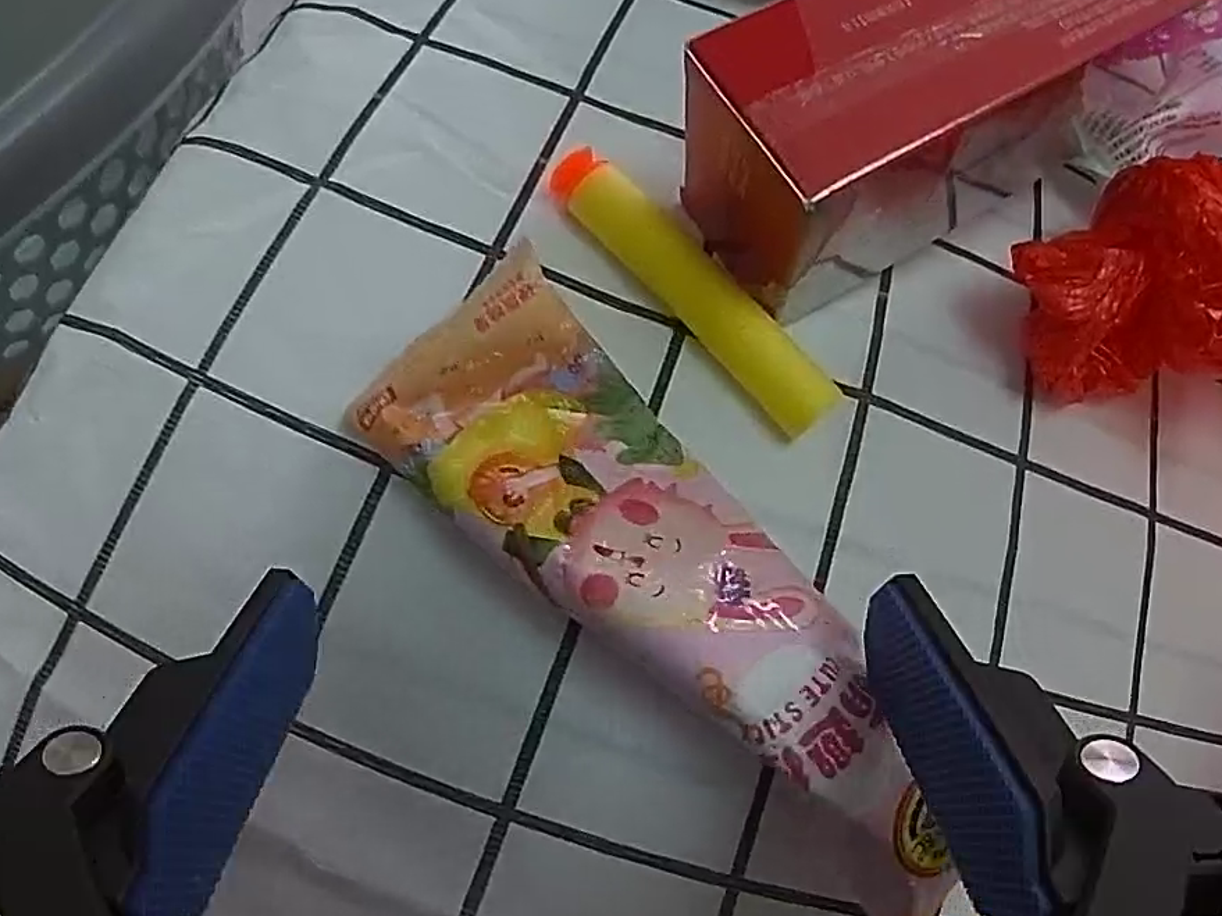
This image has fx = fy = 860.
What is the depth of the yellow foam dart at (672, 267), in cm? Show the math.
Real size: about 7.0 cm
Edge pixels: (565, 158), (820, 418)
Apparent size = sqrt((820 - 565)^2 + (418 - 158)^2) = 364 px
Distance from the camera = focal length * real size / apparent size = 860 * 7.0 / 364 = 16.5 cm
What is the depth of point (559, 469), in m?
0.13
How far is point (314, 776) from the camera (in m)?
0.12
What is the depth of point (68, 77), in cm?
14.6
